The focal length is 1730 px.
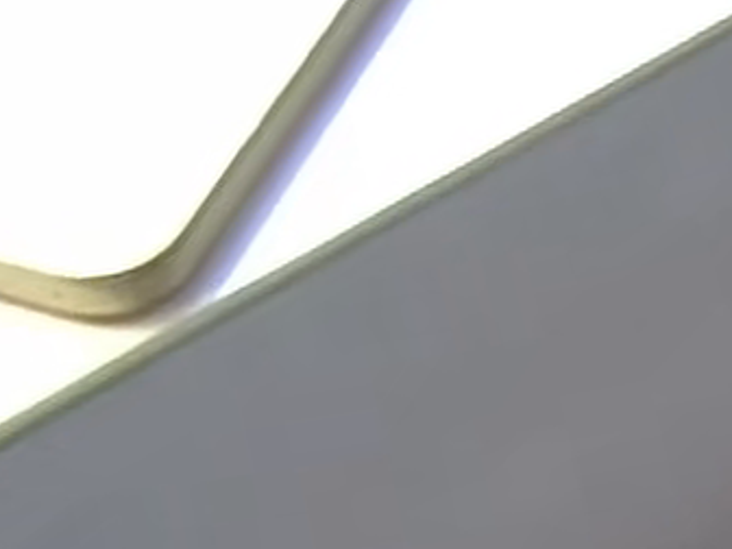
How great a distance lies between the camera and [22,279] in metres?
0.250

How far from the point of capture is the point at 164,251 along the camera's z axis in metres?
0.251

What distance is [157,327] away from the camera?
0.822 ft

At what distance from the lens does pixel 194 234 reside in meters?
0.256

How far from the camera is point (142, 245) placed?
0.253m

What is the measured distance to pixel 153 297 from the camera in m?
0.251
